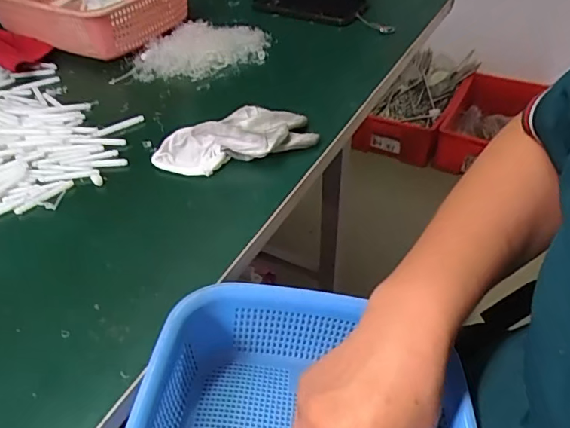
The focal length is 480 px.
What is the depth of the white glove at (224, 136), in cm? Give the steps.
Edges: (151, 162), (307, 118)
Physical size ≈ 15.8 cm
Size in the image = sqrt((307 - 151)^2 + (162 - 118)^2) = 162 px
Depth = focal length * physical size / size in the image = 480 * 15.8 / 162 = 46.8 cm
